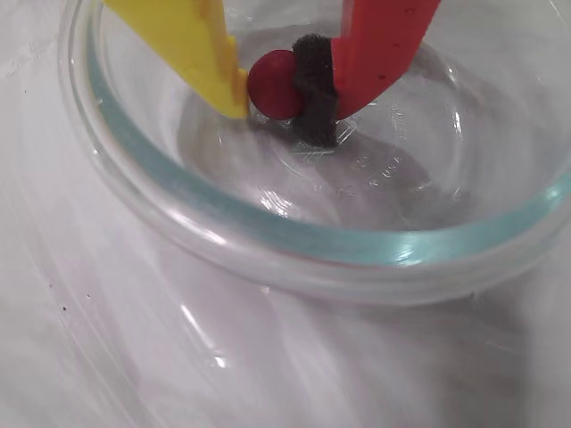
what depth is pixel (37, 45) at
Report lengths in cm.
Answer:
11.9 cm
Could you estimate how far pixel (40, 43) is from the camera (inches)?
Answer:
4.7 in
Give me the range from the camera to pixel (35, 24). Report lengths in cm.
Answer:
11.9 cm
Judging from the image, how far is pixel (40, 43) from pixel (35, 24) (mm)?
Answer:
13 mm
